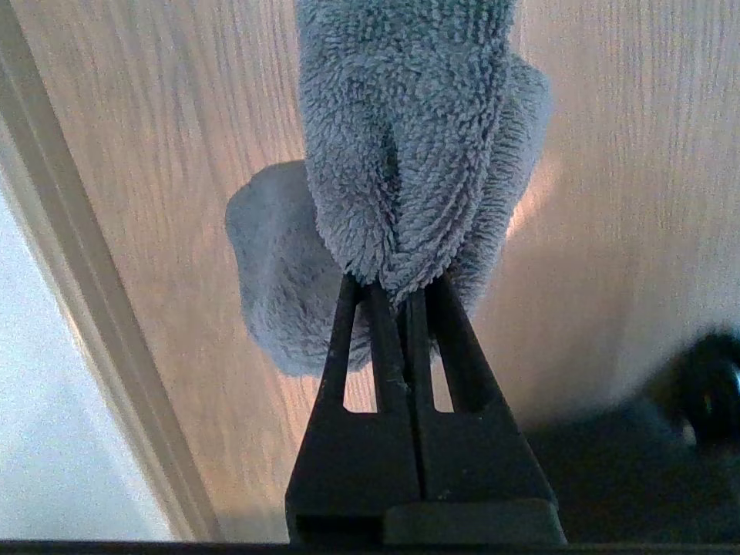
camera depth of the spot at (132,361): 48.9 cm
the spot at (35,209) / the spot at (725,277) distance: 60.5 cm
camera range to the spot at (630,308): 50.9 cm
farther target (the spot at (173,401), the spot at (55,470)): The spot at (173,401)
